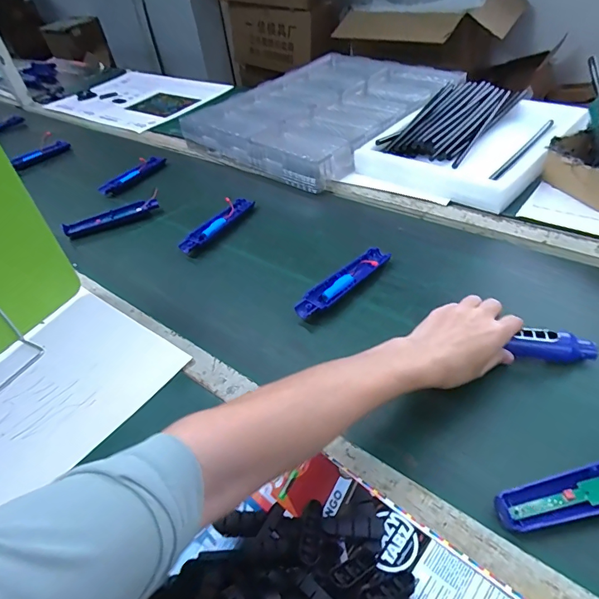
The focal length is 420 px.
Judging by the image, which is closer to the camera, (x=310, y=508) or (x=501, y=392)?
(x=310, y=508)

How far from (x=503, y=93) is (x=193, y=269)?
0.720m

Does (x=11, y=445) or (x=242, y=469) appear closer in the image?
(x=242, y=469)

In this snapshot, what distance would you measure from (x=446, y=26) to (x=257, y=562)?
198.2 cm

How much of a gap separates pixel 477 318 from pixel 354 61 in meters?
1.106

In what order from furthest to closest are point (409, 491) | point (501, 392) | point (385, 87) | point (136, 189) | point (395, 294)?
1. point (385, 87)
2. point (136, 189)
3. point (395, 294)
4. point (501, 392)
5. point (409, 491)

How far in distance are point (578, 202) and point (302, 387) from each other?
0.581 meters

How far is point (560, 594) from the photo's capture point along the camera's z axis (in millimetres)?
313

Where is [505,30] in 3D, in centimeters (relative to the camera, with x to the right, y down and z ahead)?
(84.6, -110.4, 174.1)

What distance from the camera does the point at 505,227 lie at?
0.648m

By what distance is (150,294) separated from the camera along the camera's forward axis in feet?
2.545

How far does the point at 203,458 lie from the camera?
0.860ft

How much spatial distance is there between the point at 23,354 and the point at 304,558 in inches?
17.93

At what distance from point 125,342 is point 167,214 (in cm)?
34.2

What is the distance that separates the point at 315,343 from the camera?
1.835ft

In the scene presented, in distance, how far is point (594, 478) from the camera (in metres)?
0.362

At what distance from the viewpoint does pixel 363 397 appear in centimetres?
34.3

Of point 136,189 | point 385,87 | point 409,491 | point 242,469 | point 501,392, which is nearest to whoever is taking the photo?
point 242,469

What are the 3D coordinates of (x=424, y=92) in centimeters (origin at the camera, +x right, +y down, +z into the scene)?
(29.7, -49.0, 100.6)

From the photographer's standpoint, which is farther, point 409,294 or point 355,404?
point 409,294

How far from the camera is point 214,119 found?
103.4 centimetres

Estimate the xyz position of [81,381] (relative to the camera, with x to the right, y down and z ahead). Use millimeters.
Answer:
(-265, 99, 515)

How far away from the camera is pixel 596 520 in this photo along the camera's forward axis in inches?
14.44
